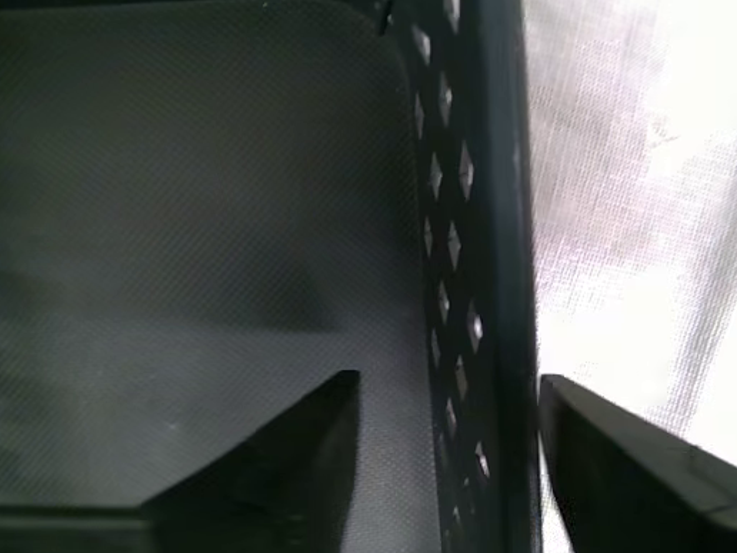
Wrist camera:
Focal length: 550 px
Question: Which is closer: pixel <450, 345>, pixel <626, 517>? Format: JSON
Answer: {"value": "pixel <626, 517>"}

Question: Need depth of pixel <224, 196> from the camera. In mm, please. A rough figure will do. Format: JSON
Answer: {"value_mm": 125}

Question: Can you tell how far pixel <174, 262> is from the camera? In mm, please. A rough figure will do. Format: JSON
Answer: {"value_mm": 127}

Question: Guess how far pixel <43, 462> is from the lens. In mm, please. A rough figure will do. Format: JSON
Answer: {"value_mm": 133}

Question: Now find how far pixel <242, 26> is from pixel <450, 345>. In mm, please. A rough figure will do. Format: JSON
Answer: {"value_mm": 80}

